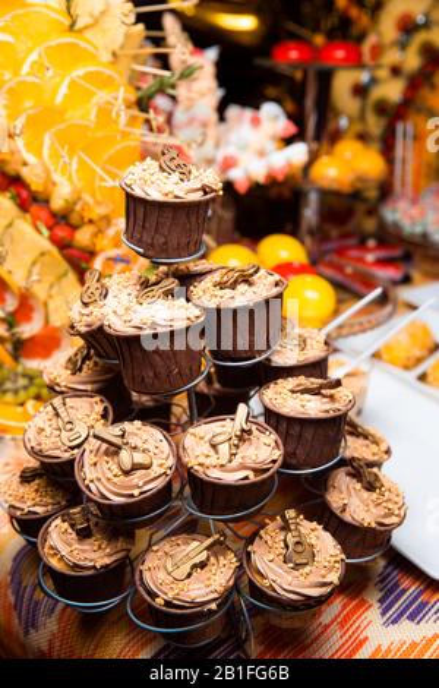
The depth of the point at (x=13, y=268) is 886 millimetres.
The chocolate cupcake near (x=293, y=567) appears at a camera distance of 645 millimetres.
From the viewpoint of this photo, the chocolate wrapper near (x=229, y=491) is 630 millimetres away.
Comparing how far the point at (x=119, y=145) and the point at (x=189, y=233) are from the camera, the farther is the point at (x=119, y=145).
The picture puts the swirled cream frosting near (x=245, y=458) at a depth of 638 millimetres.
